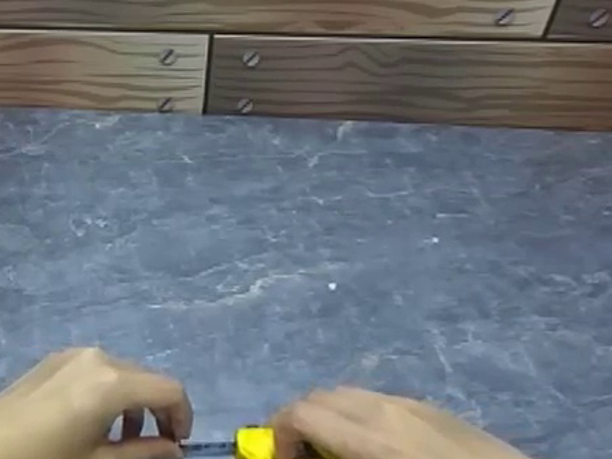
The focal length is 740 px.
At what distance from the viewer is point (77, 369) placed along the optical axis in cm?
45.2

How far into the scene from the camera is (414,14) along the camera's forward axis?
0.84 meters

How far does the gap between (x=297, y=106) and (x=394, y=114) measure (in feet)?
0.37

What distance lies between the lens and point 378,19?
838mm

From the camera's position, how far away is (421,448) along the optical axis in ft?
1.50

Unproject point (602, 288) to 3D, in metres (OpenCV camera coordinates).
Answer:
(0.254, 0.048, 0.780)

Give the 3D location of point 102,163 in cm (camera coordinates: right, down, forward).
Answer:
(-21.4, -6.9, 78.4)

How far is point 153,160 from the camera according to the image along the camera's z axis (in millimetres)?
803

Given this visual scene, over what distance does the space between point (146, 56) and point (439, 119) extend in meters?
0.35

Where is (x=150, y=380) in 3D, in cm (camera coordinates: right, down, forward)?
(-9.5, 9.5, 46.6)

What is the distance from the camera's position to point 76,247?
691 mm

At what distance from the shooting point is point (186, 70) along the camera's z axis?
84.0cm

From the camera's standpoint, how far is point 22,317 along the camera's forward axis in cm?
62.5

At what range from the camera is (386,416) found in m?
0.47
